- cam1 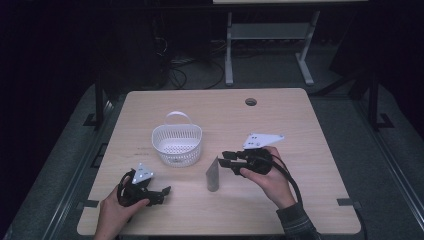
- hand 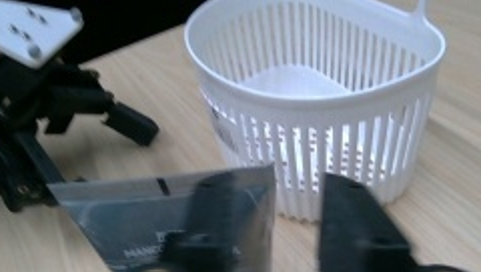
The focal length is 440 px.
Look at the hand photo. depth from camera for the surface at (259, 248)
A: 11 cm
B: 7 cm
A
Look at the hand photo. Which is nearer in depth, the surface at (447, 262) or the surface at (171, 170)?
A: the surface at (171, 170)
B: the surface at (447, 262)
B
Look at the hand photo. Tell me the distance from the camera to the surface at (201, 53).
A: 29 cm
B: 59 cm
A
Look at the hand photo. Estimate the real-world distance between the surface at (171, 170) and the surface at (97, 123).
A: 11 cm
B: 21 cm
A
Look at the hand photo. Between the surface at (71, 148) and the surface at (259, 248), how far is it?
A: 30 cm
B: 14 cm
A
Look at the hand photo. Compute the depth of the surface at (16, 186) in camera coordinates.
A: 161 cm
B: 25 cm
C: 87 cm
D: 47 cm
B
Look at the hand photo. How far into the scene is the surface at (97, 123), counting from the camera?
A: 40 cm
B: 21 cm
A
